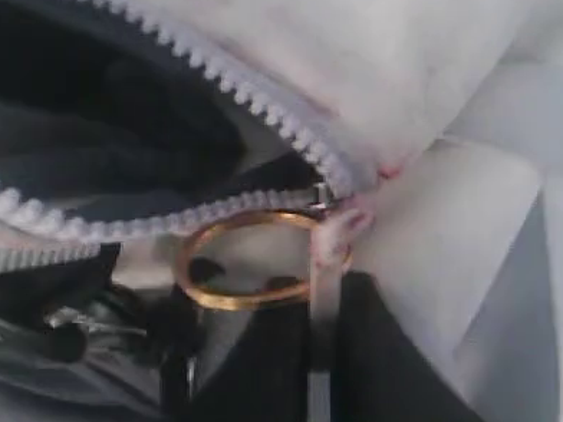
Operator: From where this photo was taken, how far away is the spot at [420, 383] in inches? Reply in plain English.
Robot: 3.3 in from the camera.
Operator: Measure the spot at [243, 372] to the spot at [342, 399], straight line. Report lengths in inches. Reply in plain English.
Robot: It's about 0.7 in.
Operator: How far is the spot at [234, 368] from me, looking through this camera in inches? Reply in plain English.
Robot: About 3.4 in.
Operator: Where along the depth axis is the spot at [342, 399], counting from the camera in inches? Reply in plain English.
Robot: About 3.9 in.
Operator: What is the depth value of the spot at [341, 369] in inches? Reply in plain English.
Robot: About 3.8 in from the camera.
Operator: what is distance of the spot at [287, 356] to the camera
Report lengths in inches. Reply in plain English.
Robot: Looks like 3.6 in.
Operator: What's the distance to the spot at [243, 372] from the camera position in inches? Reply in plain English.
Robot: 3.5 in from the camera.
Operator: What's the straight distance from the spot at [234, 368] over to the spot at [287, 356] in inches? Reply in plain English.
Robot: About 0.3 in.
